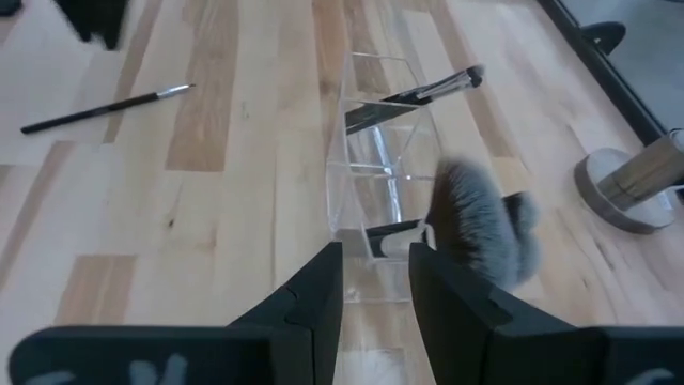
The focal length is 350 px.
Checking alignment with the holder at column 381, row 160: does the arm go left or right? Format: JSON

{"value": "right"}

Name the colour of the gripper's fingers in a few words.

Black

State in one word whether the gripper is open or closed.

Open

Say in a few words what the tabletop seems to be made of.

Light wood

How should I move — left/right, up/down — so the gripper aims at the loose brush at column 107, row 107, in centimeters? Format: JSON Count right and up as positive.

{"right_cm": -21.9, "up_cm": 2.1}

